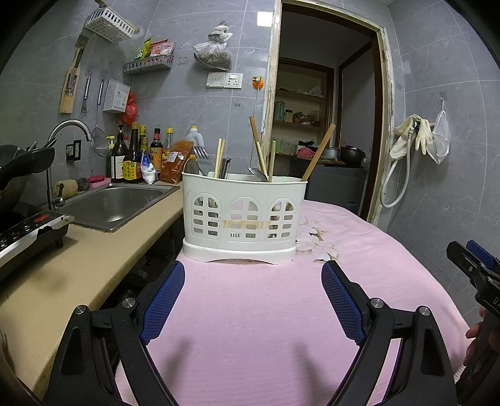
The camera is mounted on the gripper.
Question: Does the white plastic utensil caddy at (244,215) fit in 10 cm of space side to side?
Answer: no

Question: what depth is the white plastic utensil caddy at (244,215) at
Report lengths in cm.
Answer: It's about 26.0 cm away.

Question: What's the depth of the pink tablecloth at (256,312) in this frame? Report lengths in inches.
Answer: Approximately 7.3 in.

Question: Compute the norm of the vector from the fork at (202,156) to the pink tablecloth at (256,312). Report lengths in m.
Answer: They're about 0.750 m apart.

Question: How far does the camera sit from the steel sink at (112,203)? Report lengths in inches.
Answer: Its depth is about 25.3 in.

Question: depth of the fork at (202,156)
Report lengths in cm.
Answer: Depth: 81.0 cm.

